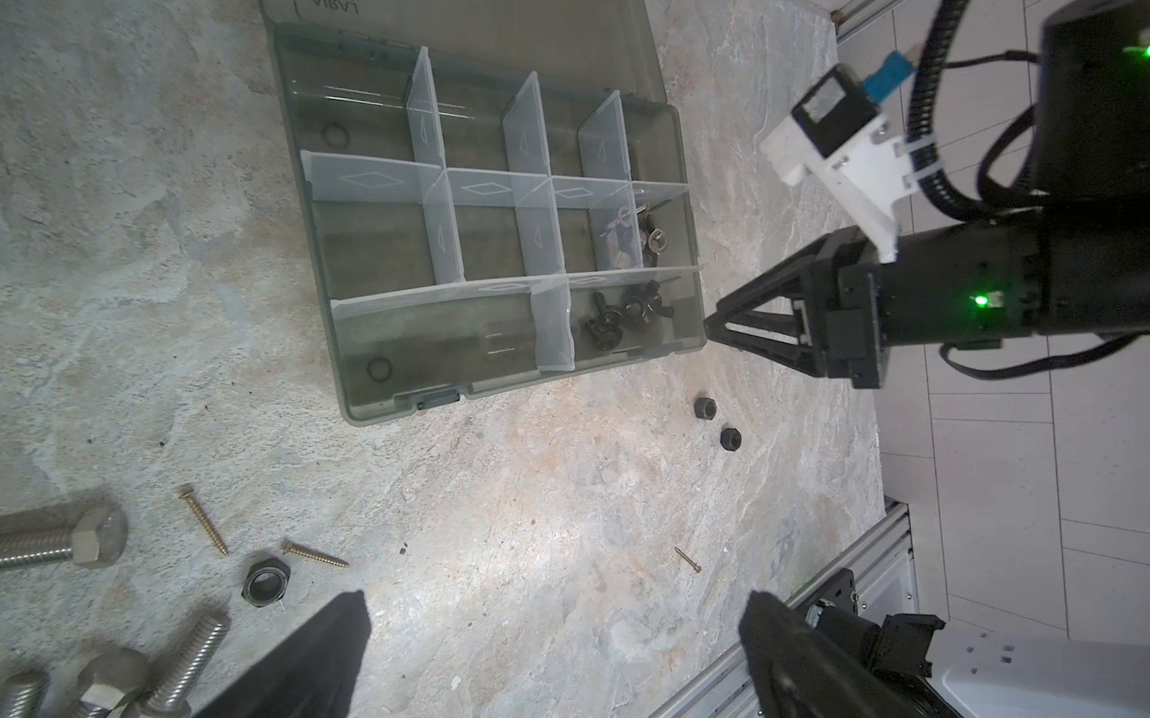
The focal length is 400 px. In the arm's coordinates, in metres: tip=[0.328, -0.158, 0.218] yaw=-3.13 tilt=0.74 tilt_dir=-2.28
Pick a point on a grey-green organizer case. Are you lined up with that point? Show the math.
Grey-green organizer case: pixel (477, 175)
Going straight down, the gripper lands at: (392, 483)
Gap right in the image ≈ 0.035 m
Gap up in the image ≈ 0.183 m
Image right, in the arm's axes = (cos(yaw), sin(yaw)) = (cos(-3.13), sin(-3.13)) = (-1.000, -0.012)
Image up, in the arm's axes = (-sin(yaw), cos(yaw)) = (0.012, -1.000)
Move = gap right * image right + gap up * image up = 0.035 * (-1.000, -0.012) + 0.183 * (0.012, -1.000) = (-0.033, -0.183) m
Target = tip + move = (0.328, -0.158) + (-0.033, -0.183) = (0.295, -0.341) m
Length of the move = sqrt((-0.033)^2 + (-0.183)^2) = 0.186 m
Lined up (within 0.02 m)? 0.186 >= 0.02, so no
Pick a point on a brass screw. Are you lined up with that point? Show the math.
Brass screw: pixel (185, 495)
Going straight down, the gripper lands at: (392, 483)
Gap right in the image ≈ -0.106 m
Gap up in the image ≈ 0.004 m
Image right, in the arm's axes = (cos(yaw), sin(yaw)) = (cos(-3.13), sin(-3.13)) = (-1.000, -0.012)
Image up, in the arm's axes = (-sin(yaw), cos(yaw)) = (0.012, -1.000)
Move = gap right * image right + gap up * image up = -0.106 * (-1.000, -0.012) + 0.004 * (0.012, -1.000) = (0.106, -0.003) m
Target = tip + move = (0.328, -0.158) + (0.106, -0.003) = (0.434, -0.161) m
Length of the move = sqrt(0.106^2 + (-0.003)^2) = 0.106 m
Lined up (within 0.02 m)? 0.106 >= 0.02, so no
